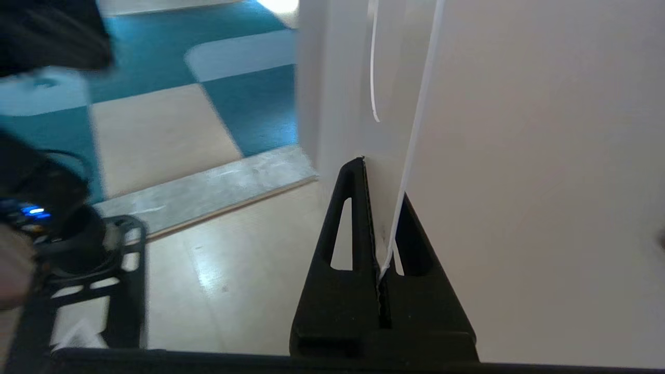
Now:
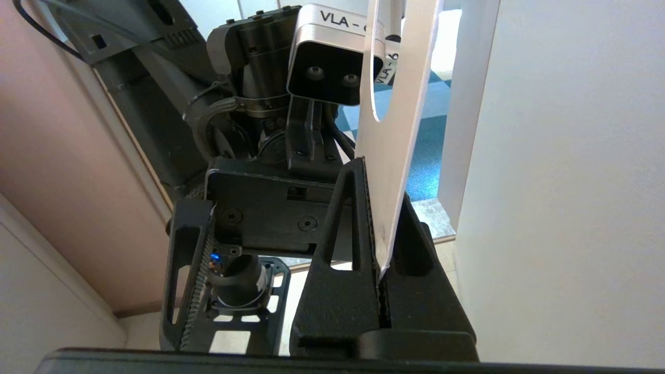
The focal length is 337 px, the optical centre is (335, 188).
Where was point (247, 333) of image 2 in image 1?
[105, 298]
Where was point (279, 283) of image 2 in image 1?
[133, 238]
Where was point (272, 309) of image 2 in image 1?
[131, 268]
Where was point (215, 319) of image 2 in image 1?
[55, 294]
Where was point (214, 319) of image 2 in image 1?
[54, 295]
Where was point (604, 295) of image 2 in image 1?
[426, 187]
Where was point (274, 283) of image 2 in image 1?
[127, 240]
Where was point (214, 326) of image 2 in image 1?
[56, 303]
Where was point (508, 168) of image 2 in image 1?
[351, 100]
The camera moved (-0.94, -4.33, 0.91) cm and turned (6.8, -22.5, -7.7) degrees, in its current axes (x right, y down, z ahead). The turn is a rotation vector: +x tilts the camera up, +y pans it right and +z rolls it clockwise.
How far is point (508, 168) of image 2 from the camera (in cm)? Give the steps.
Match in image 1: (351, 100)
Lens distortion: small
Without the rotation = (351, 100) rotated by (-6.8, 22.5, 7.7) degrees = (502, 147)
Parallax in y = 147 − 168 = -21 px
Pixels from centre = 147 − 188 = -41 px
Depth = (focal length × move down − pixels from centre × move ahead) ÷ parallax = (337 × (-4.33) − (-41) × 0.91) ÷ (-21) = (-1459.21 − (-37.31)) ÷ (-21) = -1421.9 ÷ (-21) = 67.7 cm
